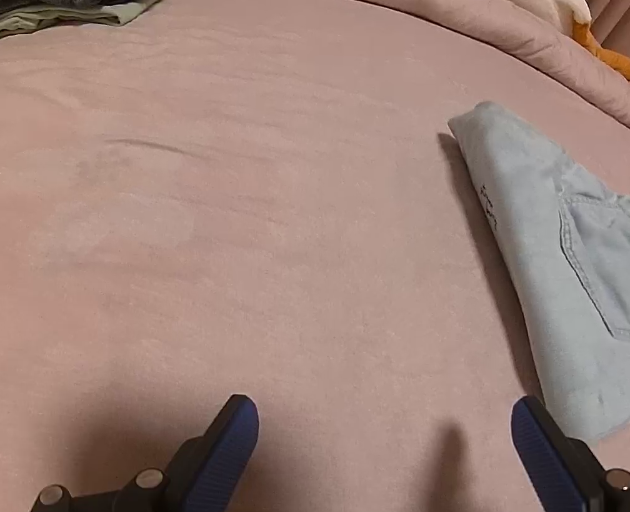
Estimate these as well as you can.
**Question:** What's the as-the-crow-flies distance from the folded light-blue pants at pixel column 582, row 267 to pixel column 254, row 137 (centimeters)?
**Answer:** 19.1 cm

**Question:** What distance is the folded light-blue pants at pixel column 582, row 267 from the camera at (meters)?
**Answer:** 0.163 m

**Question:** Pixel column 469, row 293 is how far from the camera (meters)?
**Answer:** 0.172 m

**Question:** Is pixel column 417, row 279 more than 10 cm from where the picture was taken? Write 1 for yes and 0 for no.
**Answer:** 1

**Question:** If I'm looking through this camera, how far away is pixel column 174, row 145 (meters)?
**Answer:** 0.191 m

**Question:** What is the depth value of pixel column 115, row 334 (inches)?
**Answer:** 5.0 in

